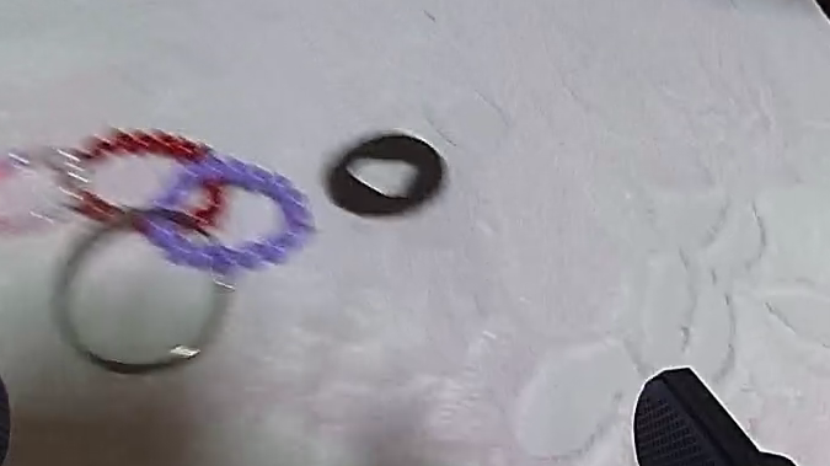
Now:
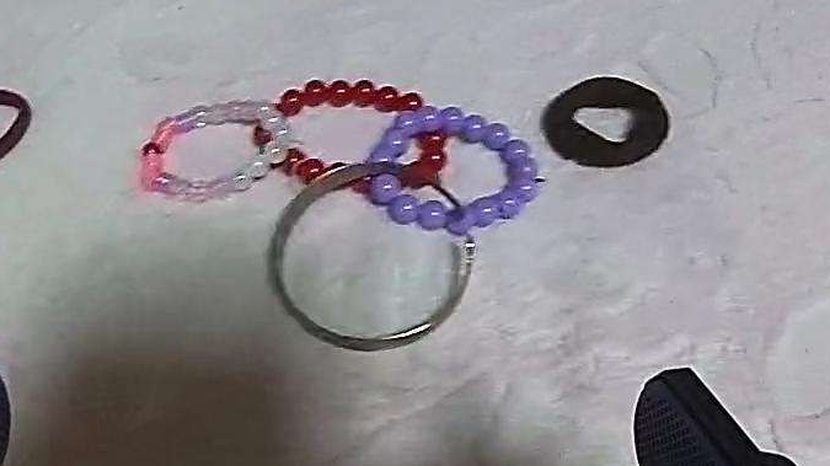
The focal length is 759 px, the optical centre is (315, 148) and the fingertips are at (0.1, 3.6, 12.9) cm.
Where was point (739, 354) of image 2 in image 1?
[485, 395]
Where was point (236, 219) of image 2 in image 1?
[37, 255]
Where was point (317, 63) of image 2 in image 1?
[128, 113]
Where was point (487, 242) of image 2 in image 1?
[252, 284]
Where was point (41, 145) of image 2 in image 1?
out of view
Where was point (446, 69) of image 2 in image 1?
[244, 123]
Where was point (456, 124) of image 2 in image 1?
[239, 175]
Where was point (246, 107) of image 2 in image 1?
[57, 154]
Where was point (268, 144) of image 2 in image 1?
[72, 188]
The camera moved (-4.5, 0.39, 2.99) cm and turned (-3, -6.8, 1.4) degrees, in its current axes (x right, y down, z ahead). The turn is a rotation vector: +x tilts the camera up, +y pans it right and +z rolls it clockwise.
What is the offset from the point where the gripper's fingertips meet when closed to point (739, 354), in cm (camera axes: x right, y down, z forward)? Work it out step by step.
In image 1: (485, 395)
Lens distortion: too large to triangulate
Estimated depth ≈ 19.9 cm
Right of the camera ≈ 12.9 cm
Down from the camera ≈ 6.3 cm
Offset = (right, down, depth) - fingertips = (12.9, 6.3, 19.9) - (0.1, 3.6, 12.9) = (12.8, 2.7, 7.0) cm
Would the fingertips close on that exact spot? no
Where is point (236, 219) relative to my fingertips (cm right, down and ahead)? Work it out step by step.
In image 1: (37, 255)
Lens distortion: too large to triangulate
Estimated depth ≈ 25.8 cm
Right of the camera = (x - centre x) × depth / focal length = (236 - 315) × 25.8 / 759 = -2.7 cm
Down from the camera = (y - centre y) × depth / focal length = (219 - 148) × 25.8 / 759 = 2.4 cm
Offset = (right, down, depth) - fingertips = (-2.7, 2.4, 25.8) - (0.1, 3.6, 12.9) = (-2.8, -1.2, 12.9) cm
Would the fingertips close on that exact spot? no
